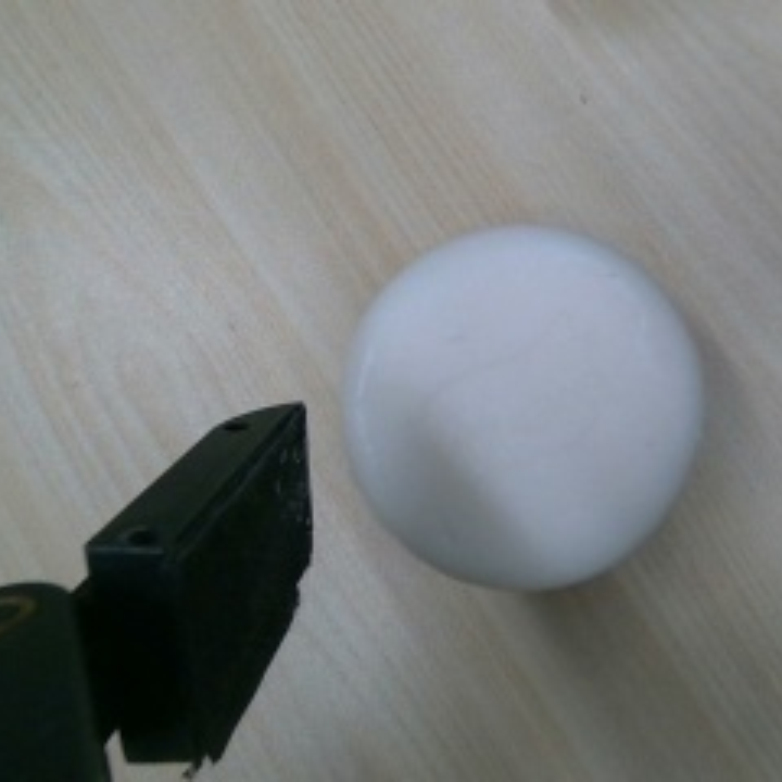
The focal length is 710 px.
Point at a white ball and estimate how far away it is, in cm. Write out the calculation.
Pixel: (522, 405)
Edges: (522, 226), (522, 588)
Span in the image = 588 − 226 = 362 px
Real span ≈ 6.3 cm
Distance = focal length × real span ÷ span in the image = 710 × 6.3 ÷ 362 = 12.4 cm
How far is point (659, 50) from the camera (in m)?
0.16
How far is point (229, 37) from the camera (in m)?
0.16
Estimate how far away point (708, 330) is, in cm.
15.5
